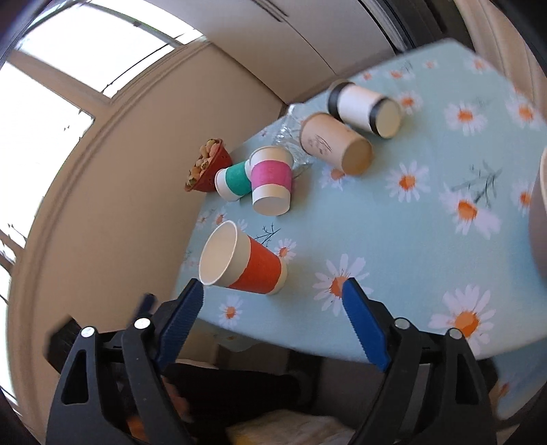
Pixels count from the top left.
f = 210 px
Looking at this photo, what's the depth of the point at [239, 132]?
roughly 1182 mm
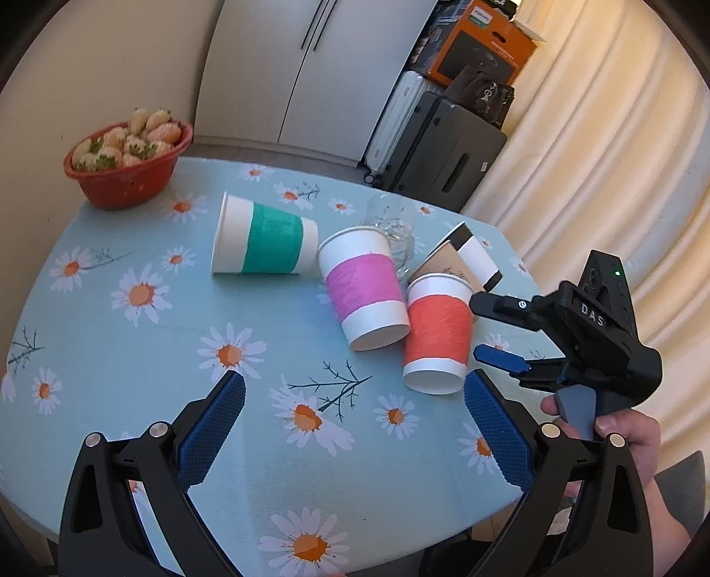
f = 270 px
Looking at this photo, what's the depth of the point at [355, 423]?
roughly 199 mm
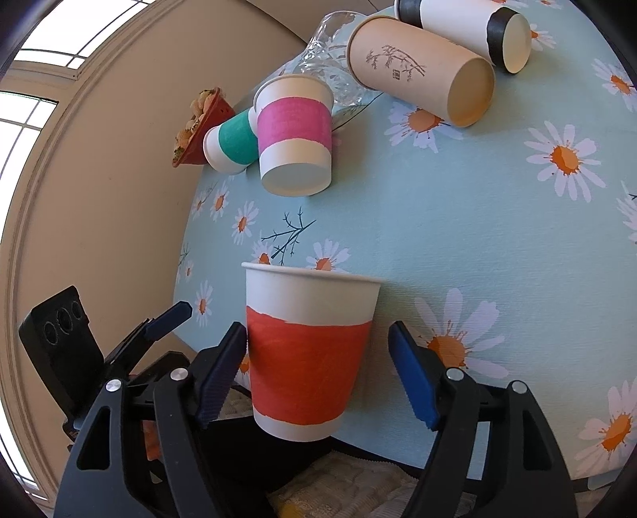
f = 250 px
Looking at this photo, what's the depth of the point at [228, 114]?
roughly 382 mm
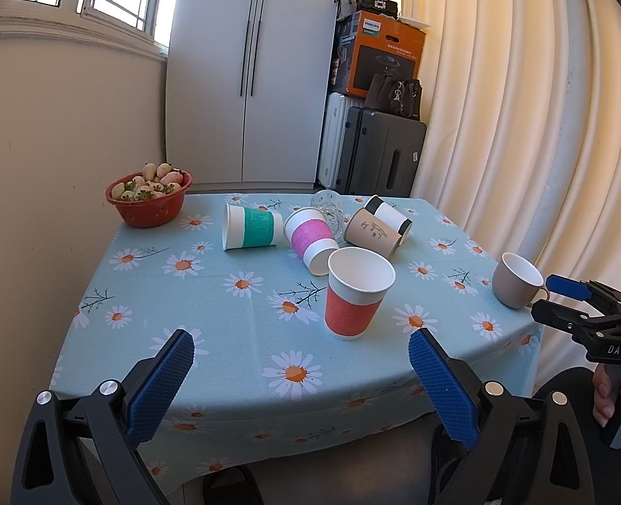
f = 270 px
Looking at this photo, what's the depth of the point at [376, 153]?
roughly 1297 mm
